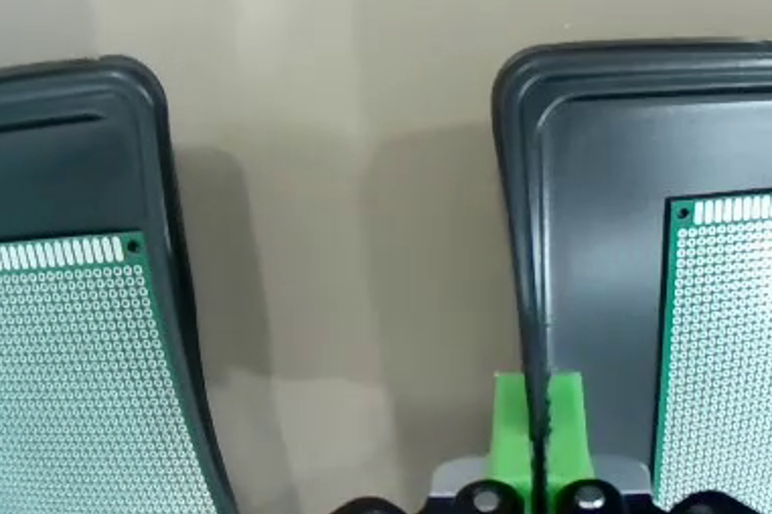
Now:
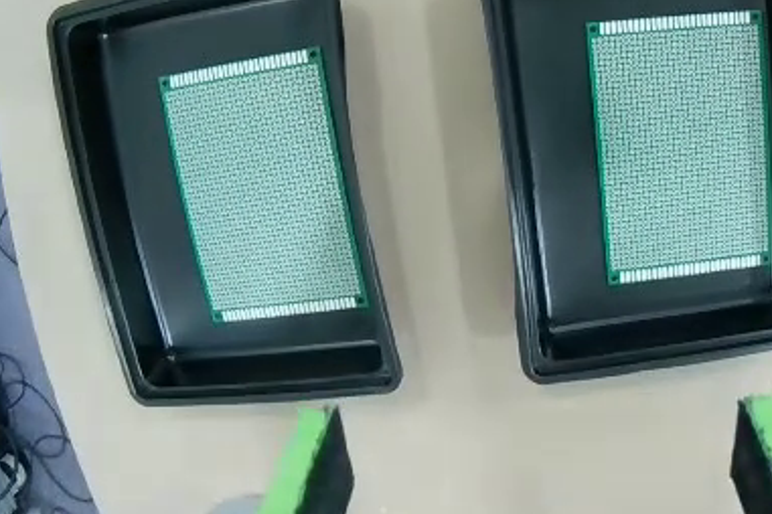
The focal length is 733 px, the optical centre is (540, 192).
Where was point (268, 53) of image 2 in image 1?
[54, 234]
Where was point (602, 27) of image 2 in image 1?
[700, 210]
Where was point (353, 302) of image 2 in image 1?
out of view
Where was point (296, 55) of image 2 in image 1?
[102, 245]
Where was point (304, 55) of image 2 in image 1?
[117, 247]
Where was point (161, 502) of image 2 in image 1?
out of view
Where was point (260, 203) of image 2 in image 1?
[73, 472]
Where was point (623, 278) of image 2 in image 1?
out of view
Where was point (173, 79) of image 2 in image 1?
out of view
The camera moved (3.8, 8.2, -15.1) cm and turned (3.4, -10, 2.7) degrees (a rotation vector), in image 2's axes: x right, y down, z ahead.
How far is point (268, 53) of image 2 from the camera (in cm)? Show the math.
Match in image 1: (54, 234)
Lens distortion: too large to triangulate
Depth by eye ≈ 30.1 cm
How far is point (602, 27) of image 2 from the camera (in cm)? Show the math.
Match in image 1: (700, 210)
Lens distortion: small
With the camera's turn undone = (700, 210) rotated by (-3.4, 10, -2.7) degrees = (843, 245)
Parallax in x = 843 − 602 = 241 px
Pixels from centre = 843 − 540 = 303 px
Depth = (focal length × move right − pixels from centre × move ahead) / parallax = (733 × 3.8 − 303 × (-15.1)) / 241 = (2785.4 − (-4575.3)) / 241 = 7360.7 / 241 = 30.5 cm
